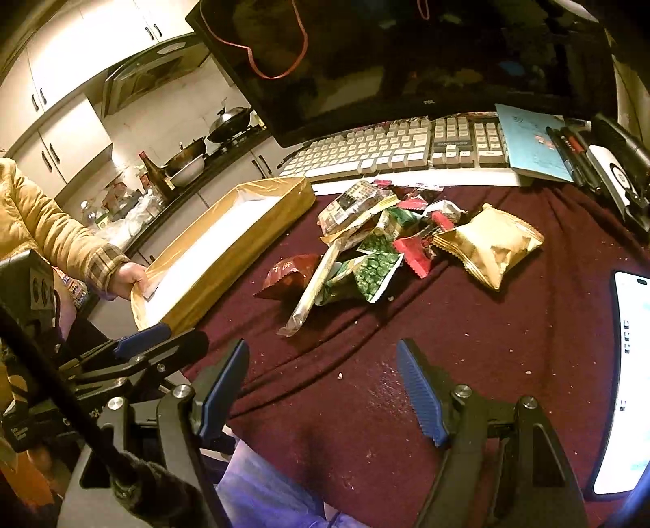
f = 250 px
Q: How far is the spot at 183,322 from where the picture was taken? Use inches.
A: 9.6 in
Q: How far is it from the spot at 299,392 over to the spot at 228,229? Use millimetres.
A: 359 mm
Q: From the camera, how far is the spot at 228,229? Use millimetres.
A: 437 mm
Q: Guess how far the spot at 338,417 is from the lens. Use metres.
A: 0.137 m
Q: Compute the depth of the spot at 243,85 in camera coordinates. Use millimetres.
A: 412 mm
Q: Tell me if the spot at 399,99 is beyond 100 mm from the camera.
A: yes
